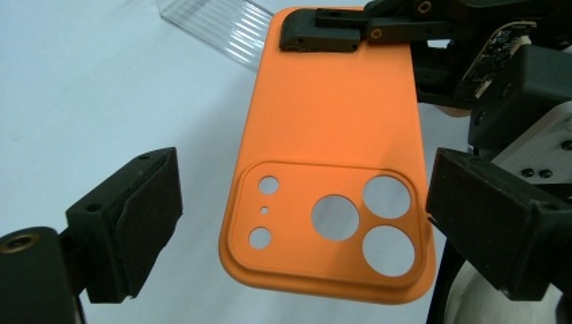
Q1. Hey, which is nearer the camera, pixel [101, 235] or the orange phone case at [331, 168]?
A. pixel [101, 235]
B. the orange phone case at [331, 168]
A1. A

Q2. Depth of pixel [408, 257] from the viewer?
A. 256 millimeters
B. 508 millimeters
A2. A

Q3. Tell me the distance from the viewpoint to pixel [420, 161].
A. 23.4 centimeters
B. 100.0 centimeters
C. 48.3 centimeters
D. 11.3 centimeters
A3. D

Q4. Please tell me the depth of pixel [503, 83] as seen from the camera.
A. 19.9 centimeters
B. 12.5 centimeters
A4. B

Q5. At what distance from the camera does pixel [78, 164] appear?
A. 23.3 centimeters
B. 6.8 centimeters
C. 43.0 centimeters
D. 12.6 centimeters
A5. A

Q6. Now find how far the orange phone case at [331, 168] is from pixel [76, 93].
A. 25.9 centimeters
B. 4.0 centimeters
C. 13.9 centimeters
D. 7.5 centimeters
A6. A

